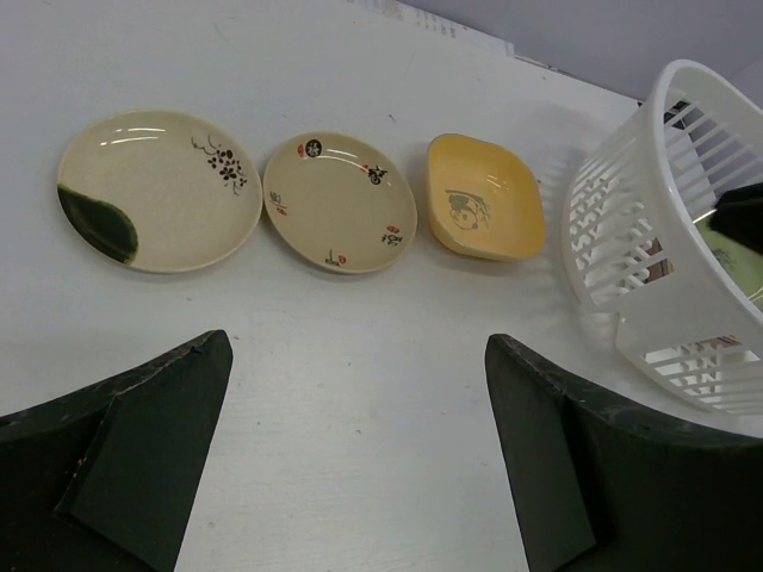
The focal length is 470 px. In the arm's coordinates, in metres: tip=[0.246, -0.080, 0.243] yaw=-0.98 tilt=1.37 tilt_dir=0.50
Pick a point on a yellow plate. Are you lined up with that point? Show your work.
Yellow plate: pixel (487, 212)
Going straight down, the gripper lands at: (236, 442)
Gap right in the picture ≈ 0.237 m
Gap up in the picture ≈ 0.262 m
Picture right, in the arm's axes = (cos(yaw), sin(yaw)) = (cos(-0.98), sin(-0.98)) = (0.557, -0.830)
Picture up, in the arm's axes = (-sin(yaw), cos(yaw)) = (0.830, 0.557)
Move = gap right × picture right + gap up × picture up = 0.237 × (0.557, -0.830) + 0.262 × (0.830, 0.557) = (0.349, -0.051) m
Target = tip + move = (0.246, -0.080) + (0.349, -0.051) = (0.595, -0.131) m
Length of the move = √(0.349² + (-0.051)²) = 0.353 m
Lined up (within 0.02 m)? 0.353 ≥ 0.02, so no
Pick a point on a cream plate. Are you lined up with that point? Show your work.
Cream plate: pixel (155, 191)
Going straight down, the gripper lands at: (236, 442)
Gap right in the picture ≈ -0.092 m
Gap up in the picture ≈ 0.191 m
Picture right, in the arm's axes = (cos(yaw), sin(yaw)) = (cos(-0.98), sin(-0.98)) = (0.557, -0.830)
Picture up, in the arm's axes = (-sin(yaw), cos(yaw)) = (0.830, 0.557)
Move = gap right × picture right + gap up × picture up = -0.092 × (0.557, -0.830) + 0.191 × (0.830, 0.557) = (0.107, 0.183) m
Target = tip + move = (0.246, -0.080) + (0.107, 0.183) = (0.353, 0.103) m
Length of the move = √(0.107² + 0.183²) = 0.212 m
Lined up (within 0.02 m)? 0.212 ≥ 0.02, so no
